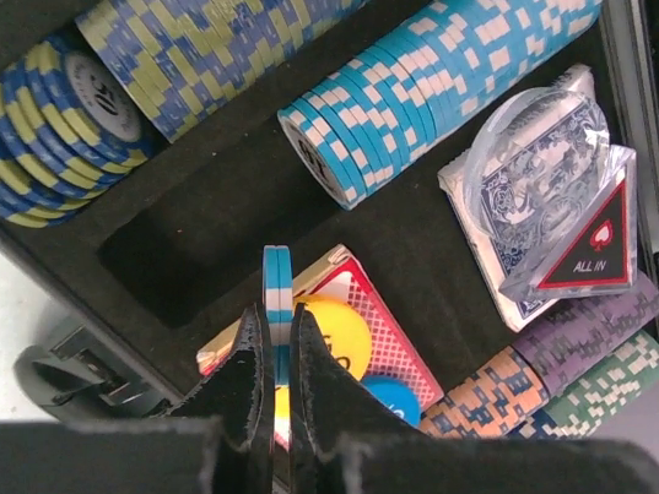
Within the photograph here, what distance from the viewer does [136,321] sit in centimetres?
16.9

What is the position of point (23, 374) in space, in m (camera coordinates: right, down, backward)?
(-0.120, 0.050, -0.196)

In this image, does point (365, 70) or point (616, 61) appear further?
point (616, 61)

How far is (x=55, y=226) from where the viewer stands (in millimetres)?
146

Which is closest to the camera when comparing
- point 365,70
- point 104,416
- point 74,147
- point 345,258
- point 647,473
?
point 647,473

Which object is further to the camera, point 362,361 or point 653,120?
point 653,120

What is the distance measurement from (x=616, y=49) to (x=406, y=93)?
95mm

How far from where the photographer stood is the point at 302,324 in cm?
12.4

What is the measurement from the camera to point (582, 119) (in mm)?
194

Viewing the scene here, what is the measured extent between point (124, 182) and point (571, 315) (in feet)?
0.666

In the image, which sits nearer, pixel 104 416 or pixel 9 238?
pixel 9 238

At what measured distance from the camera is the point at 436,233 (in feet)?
0.672

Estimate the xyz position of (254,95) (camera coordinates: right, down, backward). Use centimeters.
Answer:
(-2.2, -4.4, -15.4)

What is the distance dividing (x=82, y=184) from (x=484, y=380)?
7.52 inches

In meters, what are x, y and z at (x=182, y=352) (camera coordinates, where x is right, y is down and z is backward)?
(-0.052, 0.037, -0.181)

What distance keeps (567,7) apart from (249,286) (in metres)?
0.133

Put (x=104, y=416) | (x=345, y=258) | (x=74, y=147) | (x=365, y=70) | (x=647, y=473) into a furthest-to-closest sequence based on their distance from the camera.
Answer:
(x=104, y=416)
(x=345, y=258)
(x=365, y=70)
(x=74, y=147)
(x=647, y=473)

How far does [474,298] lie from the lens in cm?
22.7

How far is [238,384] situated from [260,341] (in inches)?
0.92

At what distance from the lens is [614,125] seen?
21.7cm

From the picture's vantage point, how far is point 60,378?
190 millimetres

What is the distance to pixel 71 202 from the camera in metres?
0.139

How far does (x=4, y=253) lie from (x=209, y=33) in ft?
0.275
